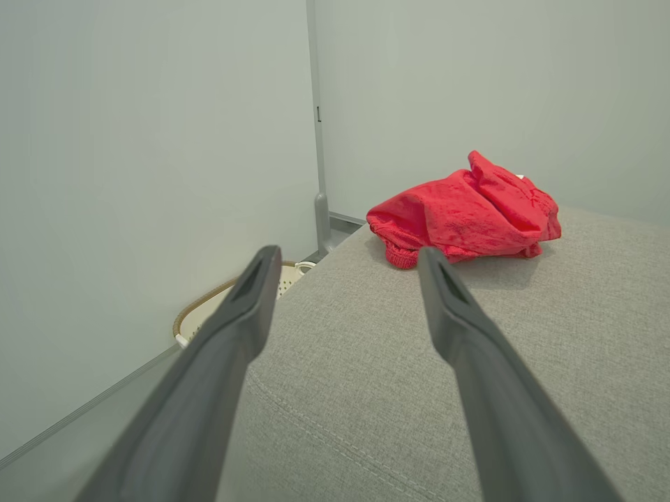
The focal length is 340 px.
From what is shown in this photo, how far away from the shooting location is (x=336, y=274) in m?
0.402

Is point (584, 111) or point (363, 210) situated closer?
point (584, 111)

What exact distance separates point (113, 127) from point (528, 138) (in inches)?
32.29

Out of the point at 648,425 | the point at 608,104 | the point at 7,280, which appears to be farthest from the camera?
the point at 608,104

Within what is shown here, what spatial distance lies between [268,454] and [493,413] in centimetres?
26.7

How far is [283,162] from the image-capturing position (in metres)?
0.759

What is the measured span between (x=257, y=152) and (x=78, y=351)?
1.565ft

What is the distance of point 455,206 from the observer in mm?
337

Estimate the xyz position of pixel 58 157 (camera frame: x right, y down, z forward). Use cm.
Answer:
(-37.4, -12.7, 44.6)

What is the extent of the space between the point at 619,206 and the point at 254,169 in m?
0.795

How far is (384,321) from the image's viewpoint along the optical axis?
1.075 feet

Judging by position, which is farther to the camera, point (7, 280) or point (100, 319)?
point (100, 319)

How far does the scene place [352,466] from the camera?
0.817 ft

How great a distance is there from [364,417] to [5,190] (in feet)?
1.665

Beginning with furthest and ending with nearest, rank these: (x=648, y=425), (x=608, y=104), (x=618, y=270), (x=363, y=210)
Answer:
(x=363, y=210)
(x=608, y=104)
(x=618, y=270)
(x=648, y=425)

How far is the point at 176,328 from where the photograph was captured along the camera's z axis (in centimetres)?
66.0

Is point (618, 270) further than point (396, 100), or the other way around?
point (396, 100)

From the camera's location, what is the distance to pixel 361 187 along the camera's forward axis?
108.3 centimetres

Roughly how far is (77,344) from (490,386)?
0.668 m

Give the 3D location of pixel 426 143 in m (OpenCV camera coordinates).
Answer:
(0.244, -0.289, 0.899)

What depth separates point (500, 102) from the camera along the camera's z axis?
75.8 centimetres

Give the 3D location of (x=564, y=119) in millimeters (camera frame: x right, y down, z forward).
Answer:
(493, -282, 705)

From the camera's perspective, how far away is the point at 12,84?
0.383 metres
